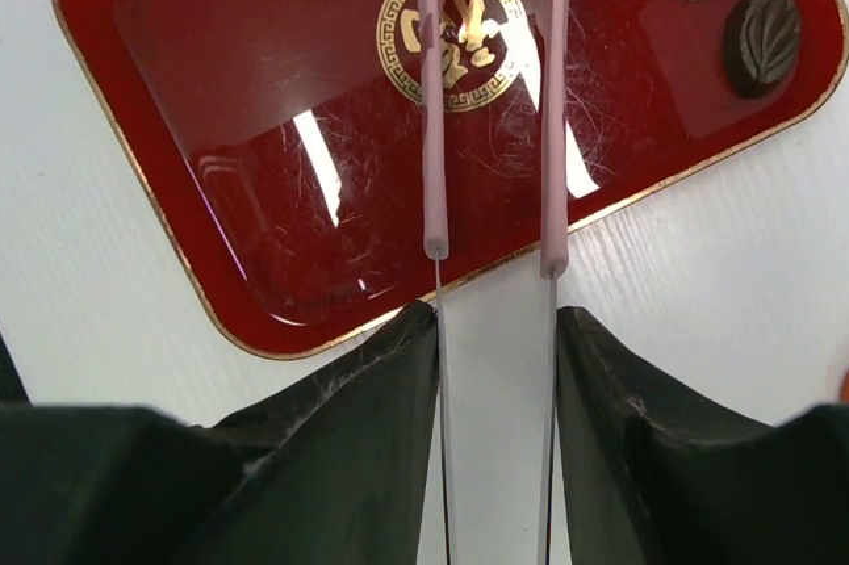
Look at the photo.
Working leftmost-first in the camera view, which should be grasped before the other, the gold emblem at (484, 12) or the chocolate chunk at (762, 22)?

the gold emblem

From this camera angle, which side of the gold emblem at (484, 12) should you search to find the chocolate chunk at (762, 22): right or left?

right

